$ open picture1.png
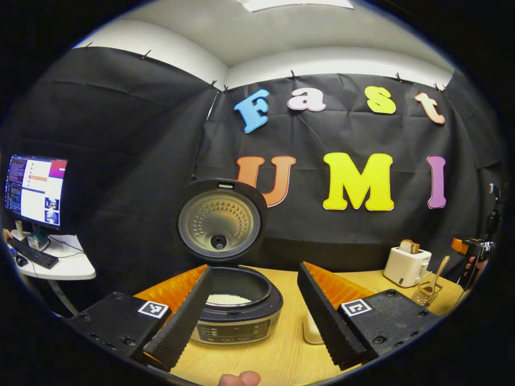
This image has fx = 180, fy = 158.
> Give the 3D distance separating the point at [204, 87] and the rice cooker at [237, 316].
1381 mm.
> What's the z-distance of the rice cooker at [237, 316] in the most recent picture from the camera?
196 mm.
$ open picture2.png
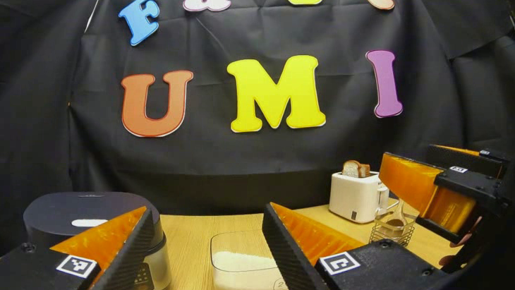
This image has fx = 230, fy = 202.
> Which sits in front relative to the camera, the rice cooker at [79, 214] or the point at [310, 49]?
The rice cooker at [79, 214].
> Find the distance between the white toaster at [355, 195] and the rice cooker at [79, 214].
633 mm.
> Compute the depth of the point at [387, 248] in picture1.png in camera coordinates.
554 mm.
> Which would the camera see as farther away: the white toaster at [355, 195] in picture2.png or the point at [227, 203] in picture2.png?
The point at [227, 203] in picture2.png.
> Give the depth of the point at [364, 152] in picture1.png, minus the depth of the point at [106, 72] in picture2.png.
-135 mm.
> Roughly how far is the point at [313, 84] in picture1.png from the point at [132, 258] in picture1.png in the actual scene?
1558 mm.
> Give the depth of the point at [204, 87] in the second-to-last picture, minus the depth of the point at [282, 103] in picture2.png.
222 mm.
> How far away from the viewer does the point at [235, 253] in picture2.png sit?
464 mm.
